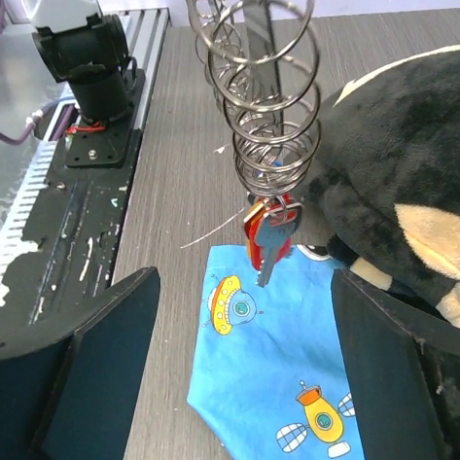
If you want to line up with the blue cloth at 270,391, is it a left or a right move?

Right.

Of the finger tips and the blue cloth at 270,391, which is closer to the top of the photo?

The finger tips.

